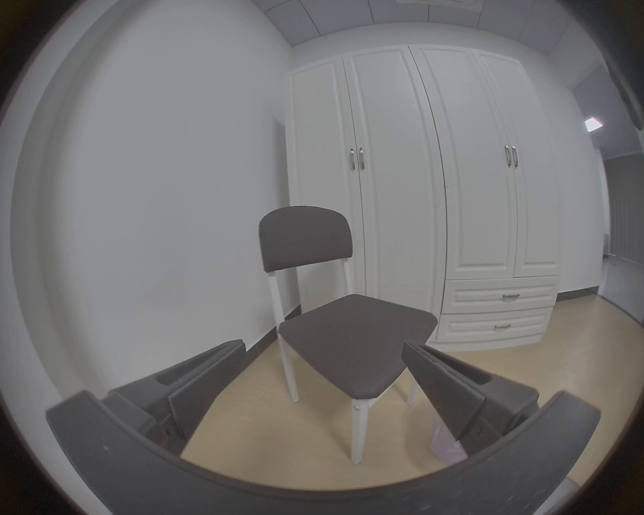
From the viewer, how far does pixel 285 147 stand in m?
1.222

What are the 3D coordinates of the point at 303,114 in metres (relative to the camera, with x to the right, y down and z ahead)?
(-0.106, -0.817, 0.812)

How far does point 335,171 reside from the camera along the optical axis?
823 mm

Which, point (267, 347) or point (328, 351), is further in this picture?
point (267, 347)

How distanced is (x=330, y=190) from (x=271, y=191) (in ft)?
1.540

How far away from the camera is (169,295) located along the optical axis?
1.734 feet

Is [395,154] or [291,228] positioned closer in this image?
[291,228]

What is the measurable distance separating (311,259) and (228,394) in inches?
30.78

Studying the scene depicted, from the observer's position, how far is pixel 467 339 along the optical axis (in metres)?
0.728

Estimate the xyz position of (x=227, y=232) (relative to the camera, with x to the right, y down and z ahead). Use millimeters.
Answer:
(-471, -130, 801)

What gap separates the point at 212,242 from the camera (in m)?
0.724

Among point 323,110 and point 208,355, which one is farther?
point 323,110

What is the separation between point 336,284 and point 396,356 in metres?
0.616

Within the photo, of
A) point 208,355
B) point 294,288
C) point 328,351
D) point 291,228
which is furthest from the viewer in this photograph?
point 294,288

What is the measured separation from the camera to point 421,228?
736 mm

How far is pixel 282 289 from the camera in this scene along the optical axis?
1.215 metres

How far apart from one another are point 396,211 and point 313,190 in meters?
0.433

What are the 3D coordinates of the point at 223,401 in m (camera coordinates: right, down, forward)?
(-0.462, 0.671, 0.599)

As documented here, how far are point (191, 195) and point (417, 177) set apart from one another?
100.2 cm

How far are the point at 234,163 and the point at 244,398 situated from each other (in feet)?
3.910

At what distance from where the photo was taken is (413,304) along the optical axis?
31.93 inches

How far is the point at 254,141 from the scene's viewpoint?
93.0cm

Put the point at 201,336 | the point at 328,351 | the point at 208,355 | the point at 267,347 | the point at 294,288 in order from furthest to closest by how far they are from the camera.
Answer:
1. the point at 294,288
2. the point at 267,347
3. the point at 201,336
4. the point at 328,351
5. the point at 208,355
